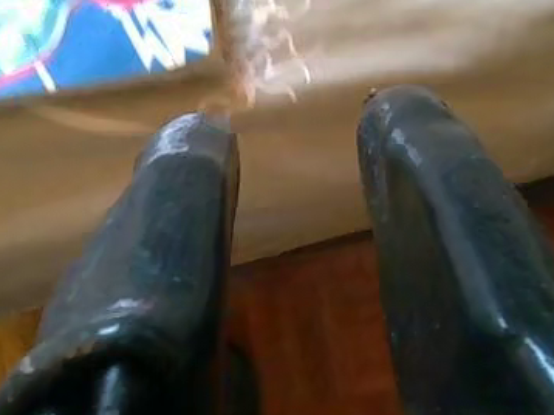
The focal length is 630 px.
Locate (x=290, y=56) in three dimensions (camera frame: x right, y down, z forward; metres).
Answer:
(0.005, -0.057, 0.233)

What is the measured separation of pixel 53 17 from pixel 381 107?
0.177 meters

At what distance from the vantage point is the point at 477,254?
6.2 centimetres

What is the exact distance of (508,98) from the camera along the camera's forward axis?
10.32 inches

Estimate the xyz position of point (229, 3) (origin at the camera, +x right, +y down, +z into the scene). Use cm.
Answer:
(-1.8, -7.7, 23.0)

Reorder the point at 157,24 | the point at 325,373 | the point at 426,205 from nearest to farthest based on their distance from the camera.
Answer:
the point at 426,205
the point at 157,24
the point at 325,373

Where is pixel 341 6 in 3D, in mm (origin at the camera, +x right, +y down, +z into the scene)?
(24, -76, 231)

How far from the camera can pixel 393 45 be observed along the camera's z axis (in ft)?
0.772

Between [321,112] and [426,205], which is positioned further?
[321,112]

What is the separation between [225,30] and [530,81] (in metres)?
0.130

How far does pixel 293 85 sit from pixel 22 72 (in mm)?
101

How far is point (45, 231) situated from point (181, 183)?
0.670 ft

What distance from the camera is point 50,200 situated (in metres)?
0.244

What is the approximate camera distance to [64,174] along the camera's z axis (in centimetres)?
23.9

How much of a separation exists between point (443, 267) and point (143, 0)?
7.65 inches

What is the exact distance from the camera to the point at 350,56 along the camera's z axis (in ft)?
0.773

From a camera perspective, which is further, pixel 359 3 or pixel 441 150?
pixel 359 3

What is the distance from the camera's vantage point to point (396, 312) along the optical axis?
80 mm

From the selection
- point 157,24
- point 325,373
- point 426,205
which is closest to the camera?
point 426,205

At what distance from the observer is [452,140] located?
75mm

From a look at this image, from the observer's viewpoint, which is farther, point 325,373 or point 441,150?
point 325,373

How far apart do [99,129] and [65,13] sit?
4.4 cm

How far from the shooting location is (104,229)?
0.066 m
